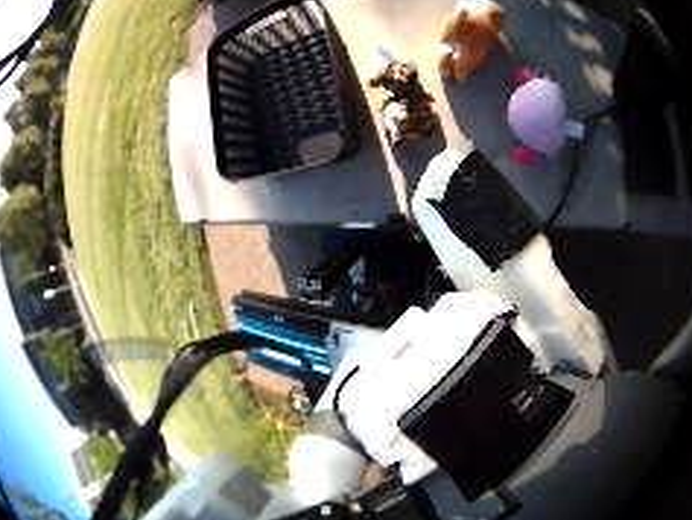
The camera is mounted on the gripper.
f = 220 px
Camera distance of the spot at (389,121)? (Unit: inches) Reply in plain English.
It's about 13.3 inches away.
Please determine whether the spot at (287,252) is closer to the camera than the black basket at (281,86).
no
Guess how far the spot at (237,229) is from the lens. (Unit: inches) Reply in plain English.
The spot at (237,229) sits about 51.6 inches away.
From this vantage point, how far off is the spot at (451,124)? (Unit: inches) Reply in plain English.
Roughly 14.4 inches from the viewpoint.
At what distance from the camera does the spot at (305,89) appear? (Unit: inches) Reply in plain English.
Close to 16.2 inches.
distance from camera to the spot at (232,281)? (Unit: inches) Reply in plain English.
58.4 inches from the camera.
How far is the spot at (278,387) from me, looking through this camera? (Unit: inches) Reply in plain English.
That's 67.6 inches.
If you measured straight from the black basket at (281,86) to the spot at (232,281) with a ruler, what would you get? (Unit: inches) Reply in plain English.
The distance is about 54.8 inches.
